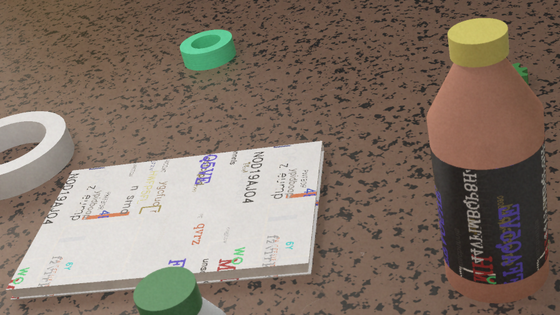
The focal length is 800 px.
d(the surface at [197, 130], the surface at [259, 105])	62 mm
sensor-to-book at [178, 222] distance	586 mm
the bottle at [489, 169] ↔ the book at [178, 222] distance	253 mm
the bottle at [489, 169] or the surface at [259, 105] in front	the bottle at [489, 169]
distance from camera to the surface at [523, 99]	412 mm
